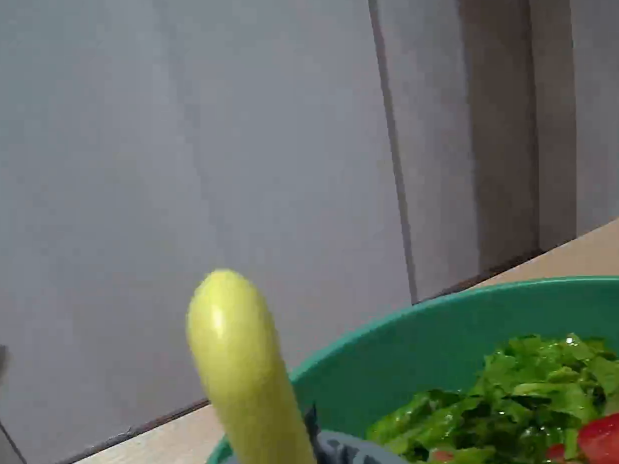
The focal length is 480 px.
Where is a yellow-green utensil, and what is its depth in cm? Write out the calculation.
Pixel: (256, 410)
Edge pixels: (224, 430), (298, 407)
Apparent size = sqrt((298 - 224)^2 + (430 - 407)^2) = 77 px
True size: about 1.2 cm
Depth = focal length * true size / apparent size = 480 * 1.2 / 77 = 7.5 cm
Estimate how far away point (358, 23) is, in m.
1.208
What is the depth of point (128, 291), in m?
1.364
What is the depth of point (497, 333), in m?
0.208
